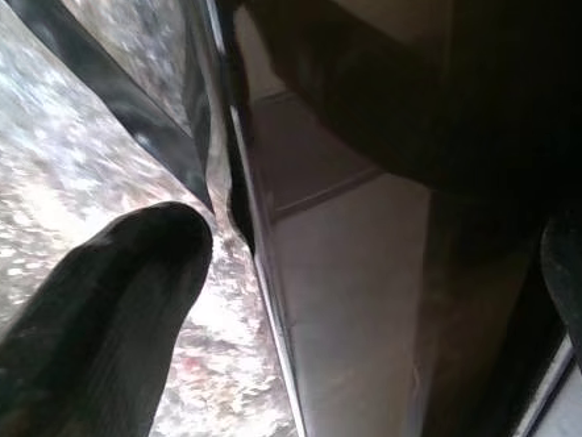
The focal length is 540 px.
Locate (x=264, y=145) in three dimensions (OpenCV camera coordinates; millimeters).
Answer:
(-4, -11, 81)

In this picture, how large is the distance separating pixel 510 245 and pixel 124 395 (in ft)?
0.246

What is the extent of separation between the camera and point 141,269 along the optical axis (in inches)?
2.93

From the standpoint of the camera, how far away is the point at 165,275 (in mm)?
80

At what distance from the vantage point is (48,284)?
7.2 centimetres

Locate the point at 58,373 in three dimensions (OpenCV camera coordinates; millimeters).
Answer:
(-24, 16, 58)

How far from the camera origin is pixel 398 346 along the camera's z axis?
122 mm

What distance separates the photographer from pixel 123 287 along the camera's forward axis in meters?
0.069

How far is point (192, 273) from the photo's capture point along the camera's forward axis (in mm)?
90

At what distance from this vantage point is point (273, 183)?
8.6cm

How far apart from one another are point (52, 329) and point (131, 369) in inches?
0.44

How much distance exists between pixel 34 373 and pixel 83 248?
2.6 cm

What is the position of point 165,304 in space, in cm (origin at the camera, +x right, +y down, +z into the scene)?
(-1.8, 1.3, 7.9)

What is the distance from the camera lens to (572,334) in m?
0.085

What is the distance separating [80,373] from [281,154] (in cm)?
4.1

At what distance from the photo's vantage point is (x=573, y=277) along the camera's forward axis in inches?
3.18
